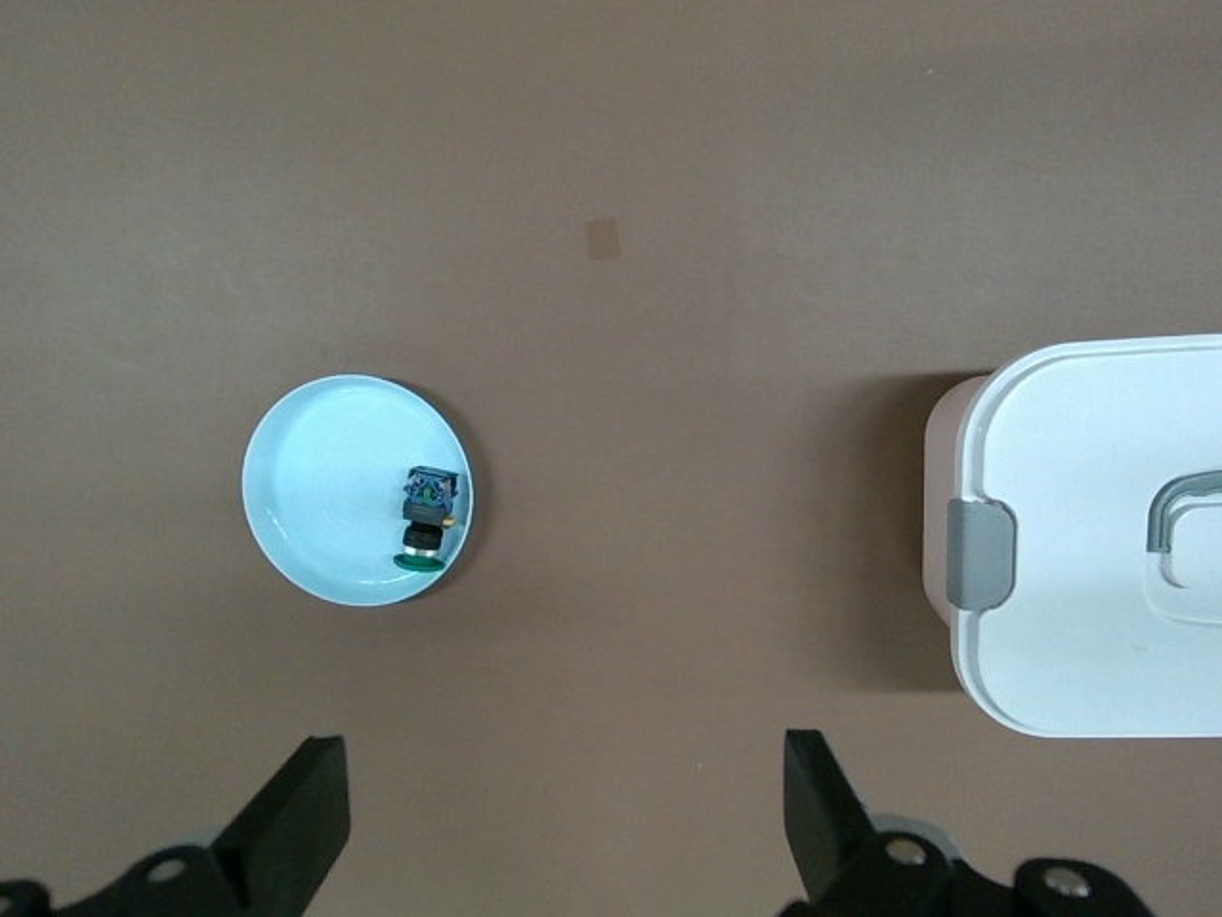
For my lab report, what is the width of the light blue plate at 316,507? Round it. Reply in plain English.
From the image, the width of the light blue plate at 316,507 is estimated at 19 cm.

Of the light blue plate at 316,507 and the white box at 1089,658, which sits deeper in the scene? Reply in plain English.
For the light blue plate at 316,507 versus the white box at 1089,658, the deeper object is the light blue plate.

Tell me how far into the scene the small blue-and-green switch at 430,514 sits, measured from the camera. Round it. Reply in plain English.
The distance between the lens and the small blue-and-green switch at 430,514 is 57 cm.

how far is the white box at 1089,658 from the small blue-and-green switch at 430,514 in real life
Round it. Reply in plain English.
The actual distance between the small blue-and-green switch at 430,514 and the white box at 1089,658 is close to 45 cm.

